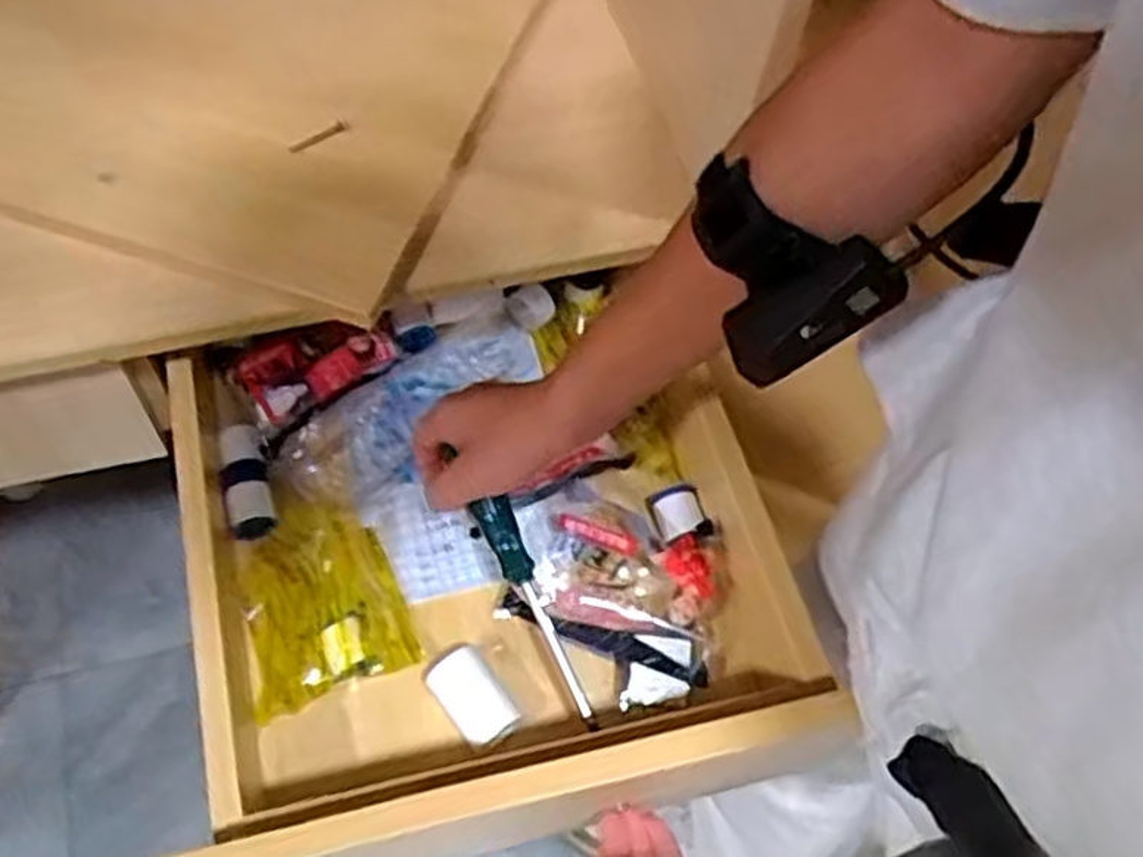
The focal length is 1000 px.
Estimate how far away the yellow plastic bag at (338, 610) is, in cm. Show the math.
Opposite edges: (286, 499), (357, 678)
Physical size ≈ 12.4 cm
Apparent size = √((357 - 286)² + (678 - 499)²) = 193 px
Distance = focal length × physical size / apparent size = 1000 × 12.4 / 193 = 64.2 cm
